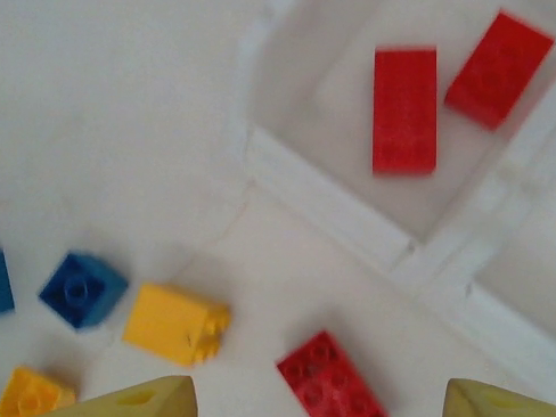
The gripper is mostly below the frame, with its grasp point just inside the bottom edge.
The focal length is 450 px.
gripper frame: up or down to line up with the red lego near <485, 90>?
up
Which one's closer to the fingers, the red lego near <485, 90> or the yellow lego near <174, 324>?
yellow lego
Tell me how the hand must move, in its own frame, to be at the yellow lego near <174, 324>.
left by 72 mm, down by 64 mm, forward by 108 mm
